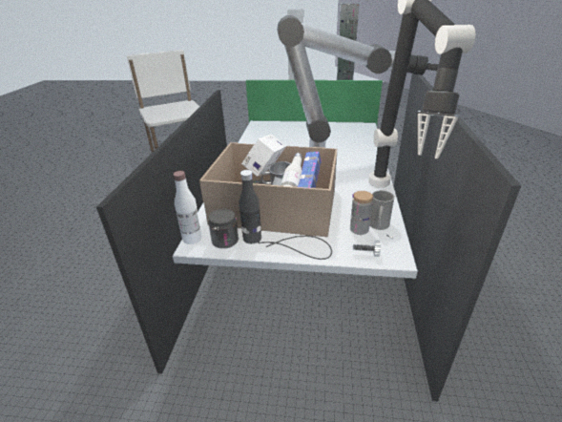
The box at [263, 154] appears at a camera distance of 1.152 m.
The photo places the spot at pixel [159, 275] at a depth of 1.341 m.
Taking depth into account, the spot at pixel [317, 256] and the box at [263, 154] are 0.375 m apart.
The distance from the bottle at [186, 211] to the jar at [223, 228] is 0.120 m.
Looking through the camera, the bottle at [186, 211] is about 1.033 m away.
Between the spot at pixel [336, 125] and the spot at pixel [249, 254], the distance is 1.132 m.
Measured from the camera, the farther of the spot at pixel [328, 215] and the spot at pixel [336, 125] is the spot at pixel [336, 125].
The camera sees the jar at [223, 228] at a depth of 1.030 m.
